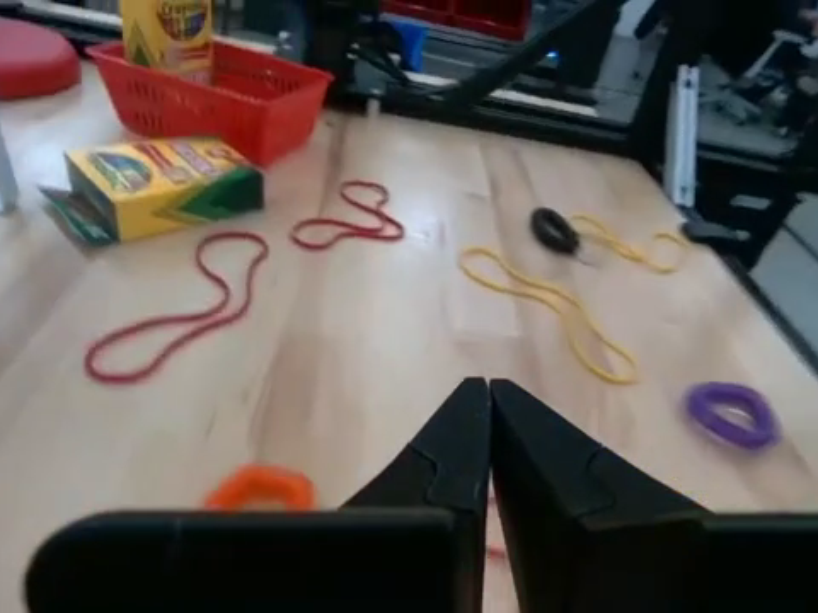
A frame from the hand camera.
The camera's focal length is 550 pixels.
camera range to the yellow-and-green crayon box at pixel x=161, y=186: 33 cm
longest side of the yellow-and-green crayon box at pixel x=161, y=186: 13 cm
